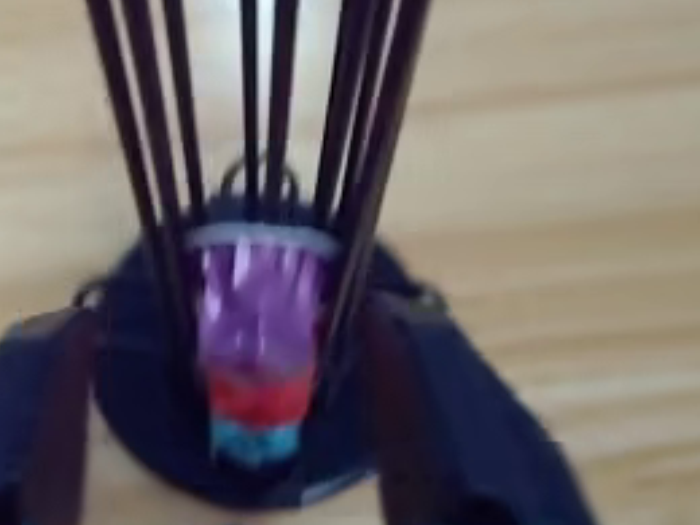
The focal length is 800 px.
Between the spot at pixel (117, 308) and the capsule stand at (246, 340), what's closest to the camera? The capsule stand at (246, 340).
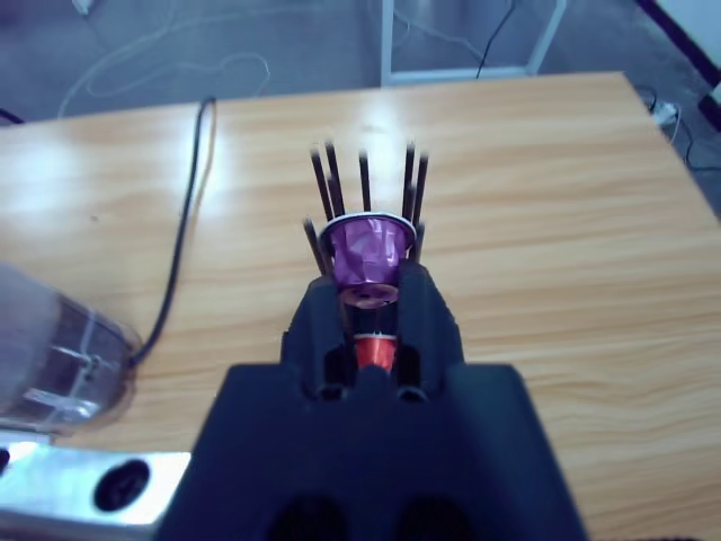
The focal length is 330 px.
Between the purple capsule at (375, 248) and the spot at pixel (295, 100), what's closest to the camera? The purple capsule at (375, 248).
